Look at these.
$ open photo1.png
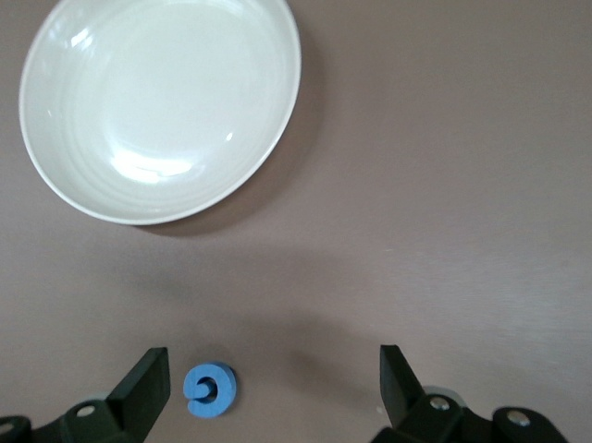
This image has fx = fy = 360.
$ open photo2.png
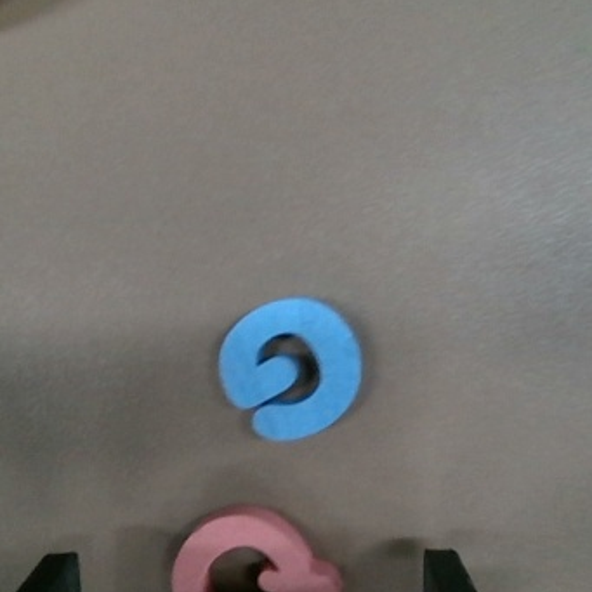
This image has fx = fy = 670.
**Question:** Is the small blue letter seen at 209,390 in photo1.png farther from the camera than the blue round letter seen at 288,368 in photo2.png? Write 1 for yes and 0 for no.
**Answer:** 1

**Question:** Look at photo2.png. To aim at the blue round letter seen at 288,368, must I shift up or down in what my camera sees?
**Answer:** up

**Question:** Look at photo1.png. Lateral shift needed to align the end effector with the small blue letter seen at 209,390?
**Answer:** left 44 millimetres

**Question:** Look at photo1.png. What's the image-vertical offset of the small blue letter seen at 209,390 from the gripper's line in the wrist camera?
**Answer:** down 52 millimetres

